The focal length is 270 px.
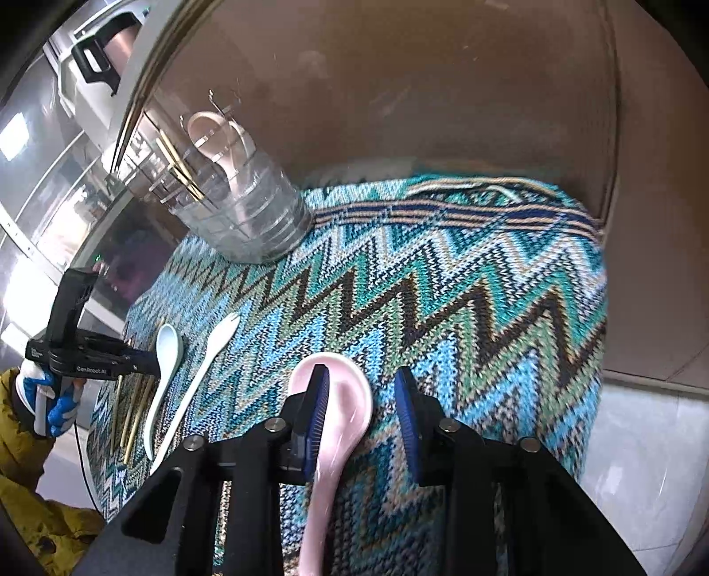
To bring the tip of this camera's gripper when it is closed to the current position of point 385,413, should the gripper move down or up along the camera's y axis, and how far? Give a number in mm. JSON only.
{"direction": "down", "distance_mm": 20}

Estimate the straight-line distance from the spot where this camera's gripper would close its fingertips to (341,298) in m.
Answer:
0.069

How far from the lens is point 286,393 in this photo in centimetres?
16.3

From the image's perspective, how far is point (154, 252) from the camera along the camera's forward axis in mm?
1764

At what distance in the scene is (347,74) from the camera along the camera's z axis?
0.165 m

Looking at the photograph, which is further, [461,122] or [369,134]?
[369,134]

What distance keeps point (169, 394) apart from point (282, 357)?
0.511 feet

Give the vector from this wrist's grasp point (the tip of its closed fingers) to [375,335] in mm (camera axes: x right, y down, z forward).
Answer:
(8, -17, 28)

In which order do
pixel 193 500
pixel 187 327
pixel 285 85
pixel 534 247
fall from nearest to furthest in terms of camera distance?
pixel 193 500
pixel 534 247
pixel 285 85
pixel 187 327

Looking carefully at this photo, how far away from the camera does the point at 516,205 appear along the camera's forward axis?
165 mm

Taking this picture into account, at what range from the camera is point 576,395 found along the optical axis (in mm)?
92

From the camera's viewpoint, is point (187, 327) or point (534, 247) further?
point (187, 327)

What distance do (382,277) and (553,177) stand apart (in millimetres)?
169

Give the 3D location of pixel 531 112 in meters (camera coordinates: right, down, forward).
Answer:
(0.123, -0.136, 0.131)

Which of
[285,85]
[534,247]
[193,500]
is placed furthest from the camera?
[285,85]

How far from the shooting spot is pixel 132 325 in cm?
34.2

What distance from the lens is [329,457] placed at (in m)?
0.122

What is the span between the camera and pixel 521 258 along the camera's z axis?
141 millimetres

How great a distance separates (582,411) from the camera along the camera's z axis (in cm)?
8.7

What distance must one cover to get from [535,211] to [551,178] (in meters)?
0.054

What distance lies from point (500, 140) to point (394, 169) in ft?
0.360

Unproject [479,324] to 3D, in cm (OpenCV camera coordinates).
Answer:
(6.1, 1.2, 13.1)

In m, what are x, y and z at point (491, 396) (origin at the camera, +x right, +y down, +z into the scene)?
(0.060, 0.044, 0.111)

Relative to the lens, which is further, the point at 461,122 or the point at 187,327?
the point at 187,327

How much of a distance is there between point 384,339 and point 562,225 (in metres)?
0.141

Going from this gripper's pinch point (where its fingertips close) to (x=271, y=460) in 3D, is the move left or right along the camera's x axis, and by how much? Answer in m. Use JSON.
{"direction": "left", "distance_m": 0.026}

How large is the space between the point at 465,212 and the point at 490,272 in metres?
0.061
